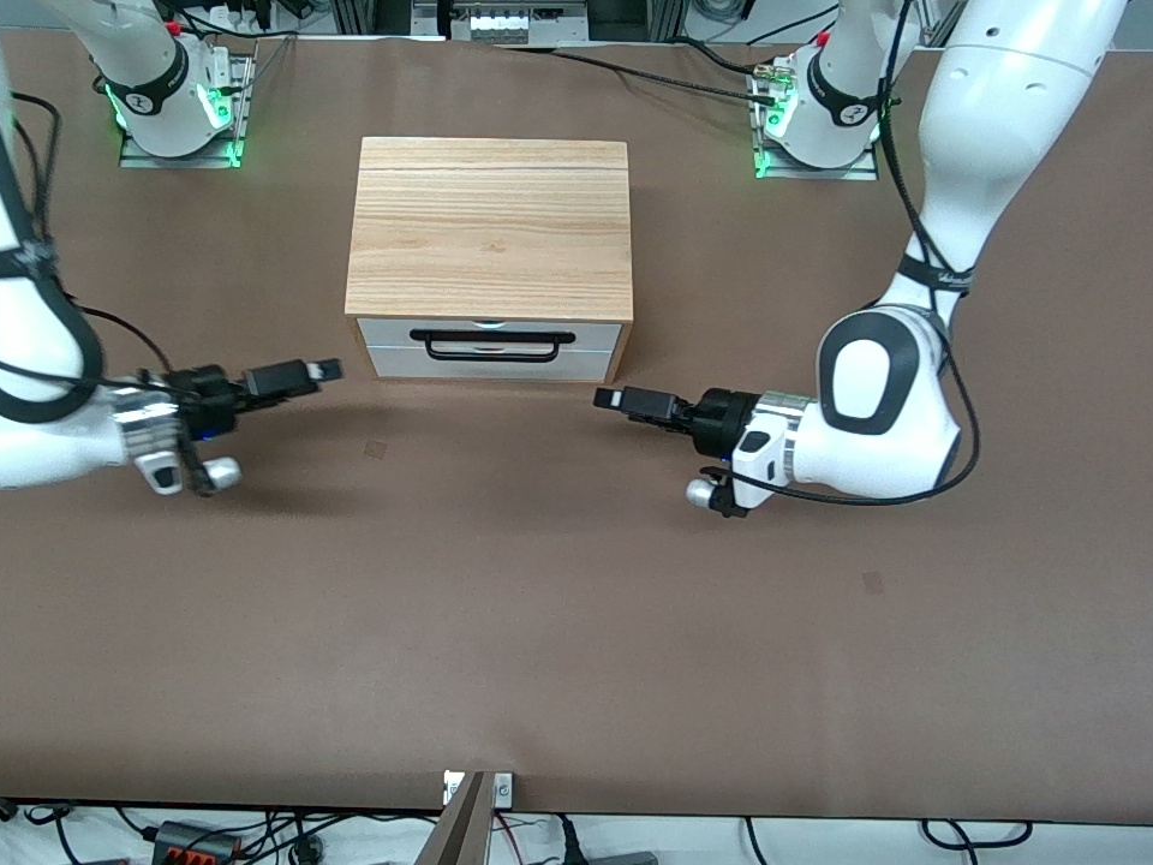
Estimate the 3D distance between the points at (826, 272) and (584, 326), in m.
0.484
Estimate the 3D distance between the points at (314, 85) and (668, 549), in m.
0.949
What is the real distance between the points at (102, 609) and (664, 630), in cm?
74.3
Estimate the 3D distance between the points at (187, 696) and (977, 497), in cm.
109.4
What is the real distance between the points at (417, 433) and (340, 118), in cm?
56.9
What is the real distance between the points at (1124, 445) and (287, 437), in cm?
118.8
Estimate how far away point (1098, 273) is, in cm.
119.9
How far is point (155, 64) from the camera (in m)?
1.124
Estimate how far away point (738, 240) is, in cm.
122.1
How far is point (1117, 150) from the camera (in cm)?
127.5
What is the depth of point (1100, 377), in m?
1.142
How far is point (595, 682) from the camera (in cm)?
100.8
